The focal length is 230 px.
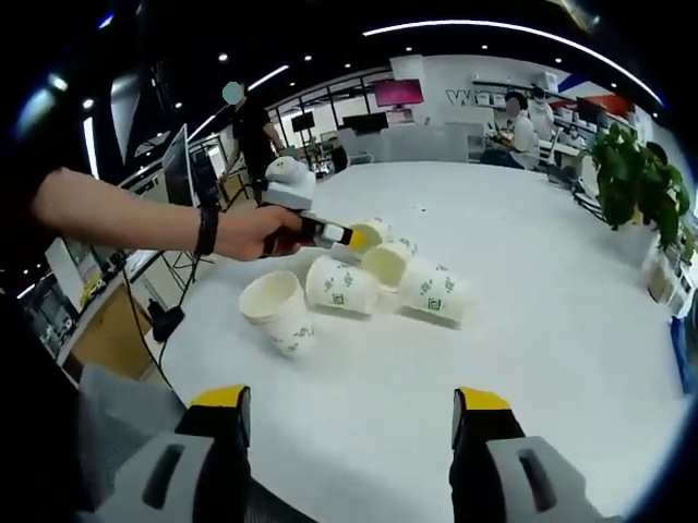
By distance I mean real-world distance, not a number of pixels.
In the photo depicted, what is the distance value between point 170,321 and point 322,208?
0.521 meters

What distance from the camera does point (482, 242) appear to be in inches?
14.50

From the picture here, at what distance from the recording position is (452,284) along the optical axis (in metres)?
0.242

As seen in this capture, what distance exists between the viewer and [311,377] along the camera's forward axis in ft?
0.805

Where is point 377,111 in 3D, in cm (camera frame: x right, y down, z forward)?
(62.6, -372.0, 410.3)

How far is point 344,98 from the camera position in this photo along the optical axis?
4040 millimetres

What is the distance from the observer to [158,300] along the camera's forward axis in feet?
4.482

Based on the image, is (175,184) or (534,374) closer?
(534,374)

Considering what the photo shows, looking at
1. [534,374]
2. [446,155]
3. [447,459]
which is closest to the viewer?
[447,459]

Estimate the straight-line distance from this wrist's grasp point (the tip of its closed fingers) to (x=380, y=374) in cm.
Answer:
11.6

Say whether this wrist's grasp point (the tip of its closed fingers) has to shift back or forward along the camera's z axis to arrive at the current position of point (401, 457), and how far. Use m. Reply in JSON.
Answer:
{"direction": "forward", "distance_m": 0.027}

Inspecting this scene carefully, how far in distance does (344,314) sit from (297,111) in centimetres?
590.0

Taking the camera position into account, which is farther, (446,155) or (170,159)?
(446,155)

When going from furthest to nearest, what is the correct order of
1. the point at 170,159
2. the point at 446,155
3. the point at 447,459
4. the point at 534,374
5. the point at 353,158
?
the point at 353,158 > the point at 446,155 > the point at 170,159 > the point at 534,374 > the point at 447,459

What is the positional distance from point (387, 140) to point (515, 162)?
1.784 metres

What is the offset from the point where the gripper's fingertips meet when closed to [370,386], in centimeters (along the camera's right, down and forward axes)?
(1.0, 5.9, 9.5)

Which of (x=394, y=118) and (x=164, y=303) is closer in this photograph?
(x=164, y=303)

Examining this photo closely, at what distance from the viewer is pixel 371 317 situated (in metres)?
0.298

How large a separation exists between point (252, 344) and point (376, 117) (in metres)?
4.370

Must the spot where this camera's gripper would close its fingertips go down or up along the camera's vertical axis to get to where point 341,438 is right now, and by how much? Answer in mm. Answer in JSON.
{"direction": "down", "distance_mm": 100}

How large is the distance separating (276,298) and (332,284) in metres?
0.073

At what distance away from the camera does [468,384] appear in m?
0.193

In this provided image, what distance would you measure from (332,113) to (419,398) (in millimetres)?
5752

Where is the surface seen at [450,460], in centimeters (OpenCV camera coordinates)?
(8.9, 16.1, 13.9)

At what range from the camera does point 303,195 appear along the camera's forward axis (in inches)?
12.23

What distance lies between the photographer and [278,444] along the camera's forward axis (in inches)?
7.24

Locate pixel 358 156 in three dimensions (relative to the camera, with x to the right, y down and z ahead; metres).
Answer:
(0.089, -1.287, 2.177)
